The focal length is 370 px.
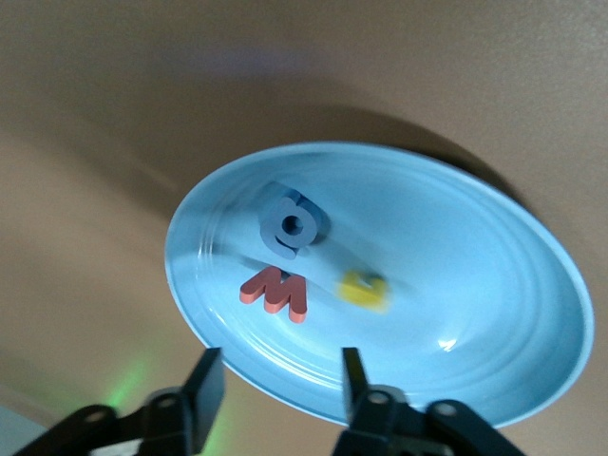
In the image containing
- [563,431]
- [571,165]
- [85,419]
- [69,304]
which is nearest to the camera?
[85,419]

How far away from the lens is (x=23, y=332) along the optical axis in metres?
0.37

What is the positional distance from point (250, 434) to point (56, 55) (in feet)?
1.14

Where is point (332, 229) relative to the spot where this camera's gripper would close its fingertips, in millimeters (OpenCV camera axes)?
(23, -60, 7)

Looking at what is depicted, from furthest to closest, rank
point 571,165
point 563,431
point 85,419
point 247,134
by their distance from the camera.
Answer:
point 563,431, point 247,134, point 571,165, point 85,419

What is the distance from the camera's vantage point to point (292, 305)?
0.18 m

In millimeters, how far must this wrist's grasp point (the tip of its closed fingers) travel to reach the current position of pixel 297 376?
86

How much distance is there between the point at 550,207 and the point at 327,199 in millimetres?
87

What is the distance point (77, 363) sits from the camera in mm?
377

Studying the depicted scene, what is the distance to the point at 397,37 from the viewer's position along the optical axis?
0.392 ft

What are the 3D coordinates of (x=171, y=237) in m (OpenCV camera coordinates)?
(-0.064, 0.004, 0.174)

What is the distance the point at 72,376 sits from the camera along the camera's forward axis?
1.325ft

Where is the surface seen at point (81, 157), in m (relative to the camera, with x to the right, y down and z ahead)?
(-0.120, -0.039, 0.194)

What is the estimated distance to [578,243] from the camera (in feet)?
0.47

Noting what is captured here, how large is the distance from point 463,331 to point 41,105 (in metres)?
0.24

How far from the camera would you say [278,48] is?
13.2 centimetres

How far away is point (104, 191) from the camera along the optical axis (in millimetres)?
206

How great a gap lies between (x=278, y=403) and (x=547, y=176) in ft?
0.86

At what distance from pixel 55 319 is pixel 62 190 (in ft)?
0.57

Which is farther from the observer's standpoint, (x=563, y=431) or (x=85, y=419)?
(x=563, y=431)

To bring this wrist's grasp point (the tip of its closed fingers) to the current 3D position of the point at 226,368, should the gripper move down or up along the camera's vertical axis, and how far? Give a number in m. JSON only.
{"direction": "down", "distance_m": 0.051}

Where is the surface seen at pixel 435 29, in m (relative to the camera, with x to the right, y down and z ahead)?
(0.041, -0.063, 0.115)

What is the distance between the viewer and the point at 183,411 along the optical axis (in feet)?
0.36

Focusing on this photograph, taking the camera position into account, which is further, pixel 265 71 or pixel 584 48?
pixel 265 71

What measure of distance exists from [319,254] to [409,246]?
0.143ft

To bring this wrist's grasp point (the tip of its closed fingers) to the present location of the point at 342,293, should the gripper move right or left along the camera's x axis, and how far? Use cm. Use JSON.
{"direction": "right", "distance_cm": 3.0}

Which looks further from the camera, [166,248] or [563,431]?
[563,431]
